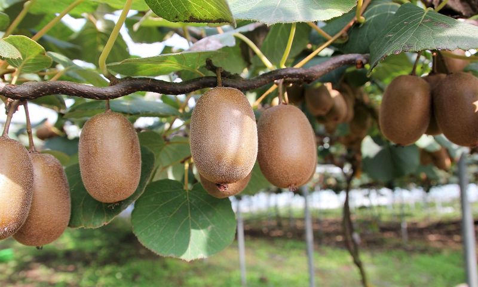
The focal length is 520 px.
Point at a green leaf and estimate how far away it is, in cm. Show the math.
Pixel: (162, 64)
Edge pixels: (111, 70), (223, 55)
Size in the image = √((223 − 111)² + (70 − 55)²) = 113 px
Real size ≈ 9.0 cm
Depth = focal length × real size / size in the image = 520 × 9.0 / 113 = 41.4 cm
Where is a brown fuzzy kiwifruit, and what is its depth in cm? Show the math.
Pixel: (223, 135)
Edge pixels: (221, 87), (226, 183)
Size in the image = √((226 − 221)² + (183 − 87)²) = 96 px
Real size ≈ 6.7 cm
Depth = focal length × real size / size in the image = 520 × 6.7 / 96 = 36.3 cm
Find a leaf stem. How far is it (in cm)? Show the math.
Pixel: (28, 128)
Edge pixels: (24, 100), (32, 152)
Size in the image = √((32 − 24)² + (152 − 100)²) = 53 px
Real size ≈ 4.0 cm
Depth = focal length × real size / size in the image = 520 × 4.0 / 53 = 39.2 cm
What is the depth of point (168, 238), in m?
0.454
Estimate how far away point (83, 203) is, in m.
0.440
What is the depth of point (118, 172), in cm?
38.7
